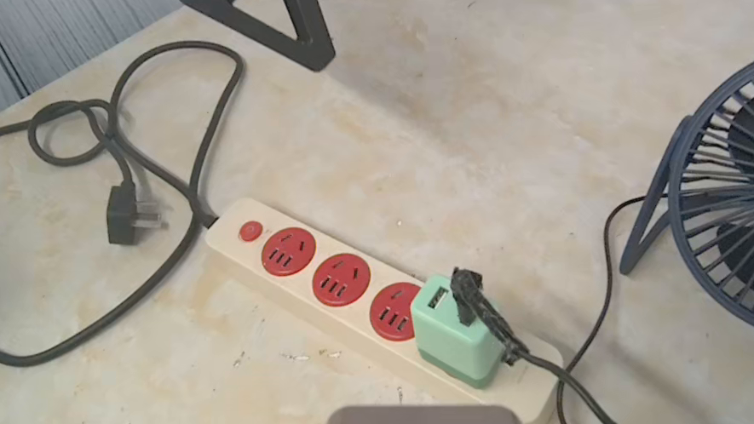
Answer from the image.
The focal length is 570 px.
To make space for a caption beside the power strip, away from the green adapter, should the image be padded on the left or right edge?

Left

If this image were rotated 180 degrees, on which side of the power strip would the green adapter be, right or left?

Left

